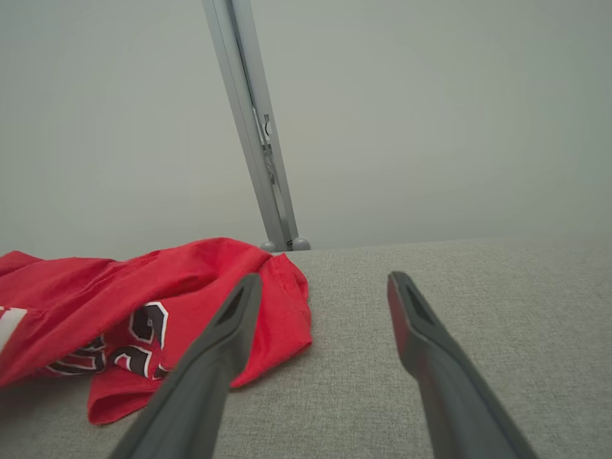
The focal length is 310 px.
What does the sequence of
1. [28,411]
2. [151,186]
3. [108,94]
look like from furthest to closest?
[151,186]
[108,94]
[28,411]

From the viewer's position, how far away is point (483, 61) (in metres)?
0.501

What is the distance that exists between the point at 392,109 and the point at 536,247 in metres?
0.342

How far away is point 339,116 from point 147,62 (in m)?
0.364

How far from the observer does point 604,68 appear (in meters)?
0.464

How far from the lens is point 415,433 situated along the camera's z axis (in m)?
0.164

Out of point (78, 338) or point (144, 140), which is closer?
point (78, 338)

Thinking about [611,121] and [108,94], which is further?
[108,94]

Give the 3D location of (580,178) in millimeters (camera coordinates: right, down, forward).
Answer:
(492, -93, 537)

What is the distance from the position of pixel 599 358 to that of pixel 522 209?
0.470 m

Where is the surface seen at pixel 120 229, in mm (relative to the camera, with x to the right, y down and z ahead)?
(-454, 0, 788)

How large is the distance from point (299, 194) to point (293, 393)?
1.657 ft

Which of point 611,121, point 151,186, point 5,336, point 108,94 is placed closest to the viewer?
point 5,336

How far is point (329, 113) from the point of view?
58.6 cm

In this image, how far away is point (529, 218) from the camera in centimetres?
58.8

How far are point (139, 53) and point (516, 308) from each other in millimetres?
704

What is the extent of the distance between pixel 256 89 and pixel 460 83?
353 mm

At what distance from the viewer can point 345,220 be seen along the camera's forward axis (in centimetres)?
67.5

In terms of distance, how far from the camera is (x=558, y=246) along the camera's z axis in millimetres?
322

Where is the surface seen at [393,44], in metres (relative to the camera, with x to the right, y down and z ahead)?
(0.141, -0.298, 0.519)

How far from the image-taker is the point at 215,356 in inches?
2.87

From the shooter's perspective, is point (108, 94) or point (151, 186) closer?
point (108, 94)

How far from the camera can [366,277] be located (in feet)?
1.056
